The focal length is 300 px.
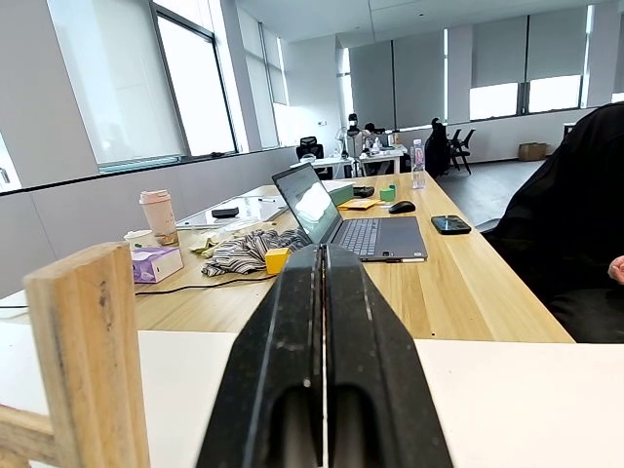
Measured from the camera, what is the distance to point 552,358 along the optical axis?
0.351m

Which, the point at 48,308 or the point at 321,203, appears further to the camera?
the point at 321,203

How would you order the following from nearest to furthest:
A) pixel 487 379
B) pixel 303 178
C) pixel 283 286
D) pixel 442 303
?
1. pixel 283 286
2. pixel 487 379
3. pixel 442 303
4. pixel 303 178

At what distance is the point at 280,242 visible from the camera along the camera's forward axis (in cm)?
84.5

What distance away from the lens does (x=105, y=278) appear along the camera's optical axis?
134mm

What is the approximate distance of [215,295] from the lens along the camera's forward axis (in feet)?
2.101

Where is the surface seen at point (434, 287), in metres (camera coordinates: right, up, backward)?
(0.222, -0.085, -0.568)

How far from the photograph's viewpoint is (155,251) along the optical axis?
0.792 m

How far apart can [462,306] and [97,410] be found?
1.637 feet

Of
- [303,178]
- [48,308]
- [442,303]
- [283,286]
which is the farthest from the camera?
[303,178]

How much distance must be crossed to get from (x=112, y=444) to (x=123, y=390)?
26 mm

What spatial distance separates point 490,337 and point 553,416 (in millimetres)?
142

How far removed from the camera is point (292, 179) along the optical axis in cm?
83.8

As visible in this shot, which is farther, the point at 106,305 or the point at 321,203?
the point at 321,203

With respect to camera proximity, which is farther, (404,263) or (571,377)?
(404,263)

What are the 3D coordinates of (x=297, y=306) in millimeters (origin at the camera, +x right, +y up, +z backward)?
(-5, -14, -66)

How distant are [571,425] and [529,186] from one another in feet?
2.514

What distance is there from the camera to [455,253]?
71.9 centimetres

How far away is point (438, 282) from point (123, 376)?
0.547 m

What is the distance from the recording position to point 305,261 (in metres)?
0.083

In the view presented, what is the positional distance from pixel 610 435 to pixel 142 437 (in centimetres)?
37.6

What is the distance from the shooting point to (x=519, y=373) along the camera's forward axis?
0.337 m

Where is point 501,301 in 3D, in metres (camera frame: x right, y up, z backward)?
(0.308, -0.099, -0.500)
